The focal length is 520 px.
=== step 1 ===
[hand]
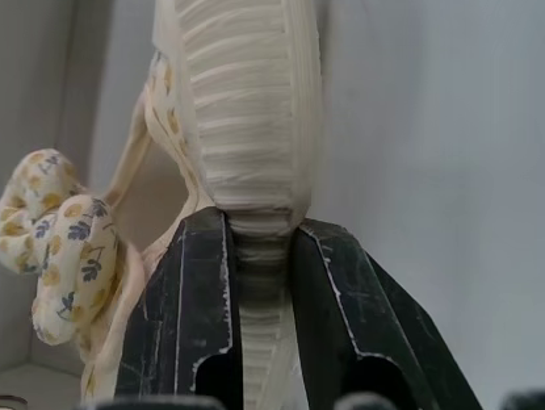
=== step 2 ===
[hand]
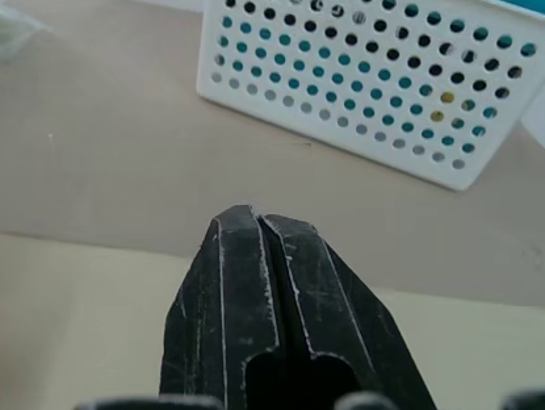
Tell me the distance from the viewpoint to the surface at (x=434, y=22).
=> Approximately 31.2 cm
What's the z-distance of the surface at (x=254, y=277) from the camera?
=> Approximately 7.1 cm
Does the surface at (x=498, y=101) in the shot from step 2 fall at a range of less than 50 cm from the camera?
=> Yes
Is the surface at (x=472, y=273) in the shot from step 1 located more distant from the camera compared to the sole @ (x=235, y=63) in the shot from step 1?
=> Yes
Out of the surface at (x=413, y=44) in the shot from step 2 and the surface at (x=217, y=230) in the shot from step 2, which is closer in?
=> The surface at (x=217, y=230) in the shot from step 2
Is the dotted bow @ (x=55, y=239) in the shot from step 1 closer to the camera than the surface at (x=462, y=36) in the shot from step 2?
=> Yes
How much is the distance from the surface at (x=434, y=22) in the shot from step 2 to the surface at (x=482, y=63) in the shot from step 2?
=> Approximately 3.7 cm
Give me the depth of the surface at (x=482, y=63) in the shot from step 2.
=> Approximately 31.2 cm
